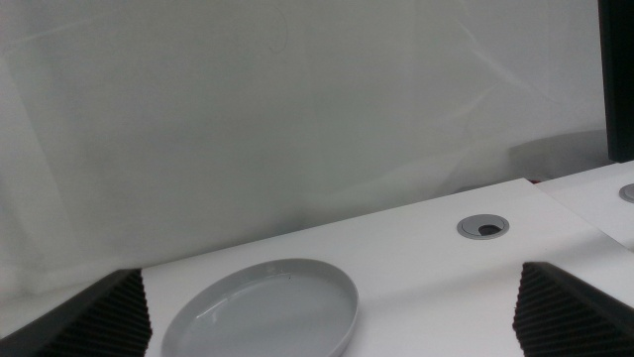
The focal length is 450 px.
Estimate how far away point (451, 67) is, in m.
0.603
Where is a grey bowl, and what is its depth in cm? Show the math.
Position in the image: (264, 307)
Edge pixels: (183, 307), (357, 307)
Apparent size = 357 - 183 = 174 px
Real size ≈ 18.1 cm
Depth = focal length · real size / apparent size = 450 · 18.1 / 174 = 46.8 cm
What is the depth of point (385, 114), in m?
0.604
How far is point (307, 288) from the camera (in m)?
0.480
